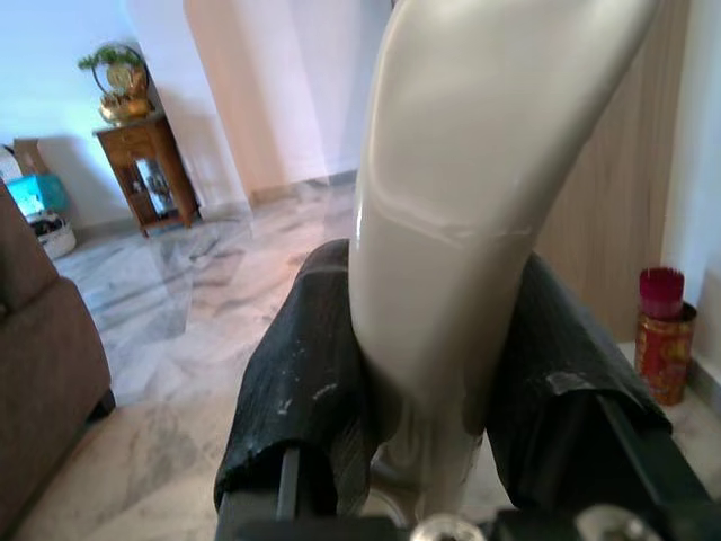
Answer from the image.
Input: Does the camera see point (653, 214) at a greater distance than point (359, 347)?
Output: yes
Input: Judging from the image, how far is point (682, 514) from point (665, 211), in millimeters?
Output: ~1123 mm
Input: Let me know the depth of point (671, 404). Use millimeters.
Output: ~999 mm
Input: Nearer to camera: point (682, 514), or point (125, 523)?
Output: point (682, 514)
Input: For my depth test, please say which of point (590, 522) and point (665, 211) is the farther object.
Output: point (665, 211)
Input: What's the distance between point (125, 523) and point (590, 522), in millimeters?
Output: ~1232 mm
